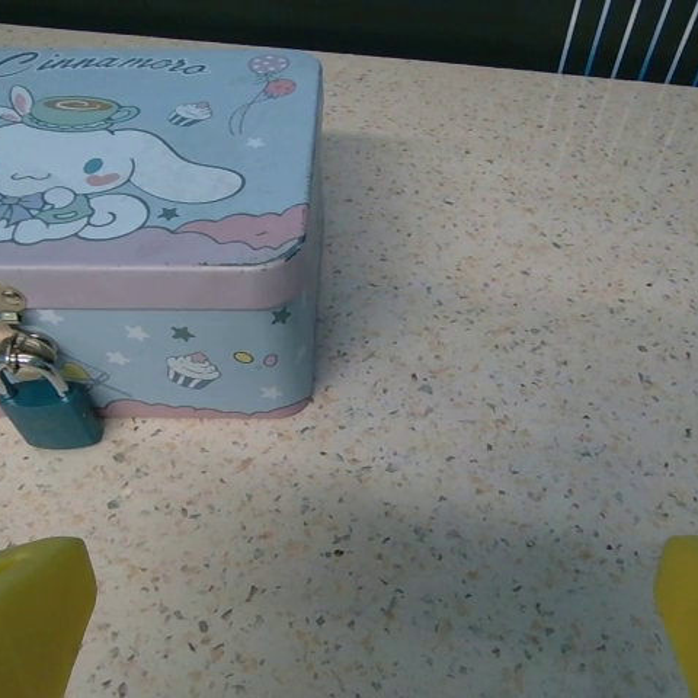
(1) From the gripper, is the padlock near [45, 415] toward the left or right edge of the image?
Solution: left
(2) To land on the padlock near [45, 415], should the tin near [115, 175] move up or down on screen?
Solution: down
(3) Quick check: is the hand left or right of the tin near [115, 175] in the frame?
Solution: right
